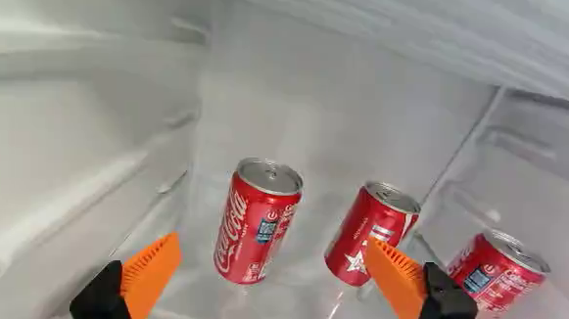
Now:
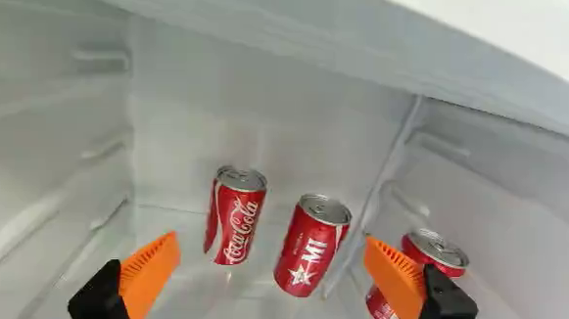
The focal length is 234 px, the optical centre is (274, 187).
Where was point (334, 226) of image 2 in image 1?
[404, 213]
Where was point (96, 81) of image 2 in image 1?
[184, 50]
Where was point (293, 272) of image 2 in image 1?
[350, 258]
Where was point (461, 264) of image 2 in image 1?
[542, 270]
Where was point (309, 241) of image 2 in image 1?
[374, 226]
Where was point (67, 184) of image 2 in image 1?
[150, 143]
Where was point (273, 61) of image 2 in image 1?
[347, 44]
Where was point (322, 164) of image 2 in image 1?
[381, 157]
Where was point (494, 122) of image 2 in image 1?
out of view
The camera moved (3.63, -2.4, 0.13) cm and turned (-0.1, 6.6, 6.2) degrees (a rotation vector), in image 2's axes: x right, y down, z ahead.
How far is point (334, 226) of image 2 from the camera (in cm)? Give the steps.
In image 1: (404, 213)
Lens distortion: small
Without the rotation = (404, 213) rotated by (0.1, -6.6, -6.2) degrees = (373, 199)
Disparity in x = 373 - 334 = 39 px
Pixels from centre = 373 - 274 = 99 px
Depth = (focal length * move right - pixels from centre * move ahead) / disparity = (234 * 3.63 - 99 * 0.13) / 39 = (849.42 - 12.87) / 39 = 836.55 / 39 = 21.4 cm
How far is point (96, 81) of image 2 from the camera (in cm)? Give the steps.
In image 1: (184, 50)
Lens distortion: small
Without the rotation = (184, 50) rotated by (0.1, -6.6, -6.2) degrees = (136, 54)
Disparity in x = 136 - 96 = 40 px
Pixels from centre = 136 - 274 = -138 px
Depth = (focal length * move right - pixels from centre * move ahead) / disparity = (234 * 3.63 - (-138) * 0.13) / 40 = (849.42 - (-17.94)) / 40 = 867.36 / 40 = 21.7 cm
